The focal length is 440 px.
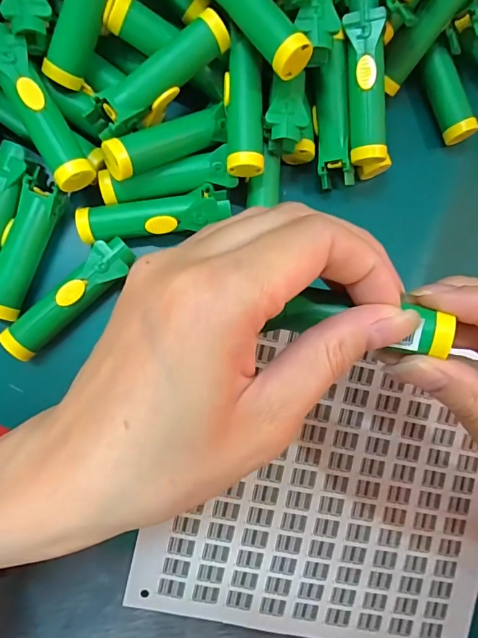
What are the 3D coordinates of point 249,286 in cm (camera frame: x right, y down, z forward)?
(0.3, -0.8, 11.3)

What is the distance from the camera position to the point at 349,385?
253 millimetres

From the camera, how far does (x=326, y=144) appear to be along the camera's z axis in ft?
0.81

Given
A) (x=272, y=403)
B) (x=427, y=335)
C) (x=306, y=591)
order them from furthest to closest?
(x=306, y=591), (x=427, y=335), (x=272, y=403)

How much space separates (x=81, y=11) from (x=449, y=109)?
0.21 metres

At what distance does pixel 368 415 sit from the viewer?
254 mm

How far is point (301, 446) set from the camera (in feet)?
0.82

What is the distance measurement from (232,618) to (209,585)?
0.03m

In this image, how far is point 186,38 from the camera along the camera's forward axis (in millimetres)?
214

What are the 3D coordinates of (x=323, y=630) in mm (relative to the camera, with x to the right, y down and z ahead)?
(51, 185, 255)

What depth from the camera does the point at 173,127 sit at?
0.24m

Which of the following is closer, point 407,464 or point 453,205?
point 407,464

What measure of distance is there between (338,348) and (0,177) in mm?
197

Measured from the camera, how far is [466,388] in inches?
6.11

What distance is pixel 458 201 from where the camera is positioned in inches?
11.51

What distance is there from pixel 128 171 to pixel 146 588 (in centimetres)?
23.0

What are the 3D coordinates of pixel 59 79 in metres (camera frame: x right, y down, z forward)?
(-0.092, -0.122, 0.227)

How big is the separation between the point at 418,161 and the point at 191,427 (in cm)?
24.2

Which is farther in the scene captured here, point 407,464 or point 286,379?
point 407,464

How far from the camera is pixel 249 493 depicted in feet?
0.81

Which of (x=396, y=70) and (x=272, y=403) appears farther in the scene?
(x=396, y=70)

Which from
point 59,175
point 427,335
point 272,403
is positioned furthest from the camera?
point 59,175

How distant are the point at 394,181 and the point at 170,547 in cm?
25.8
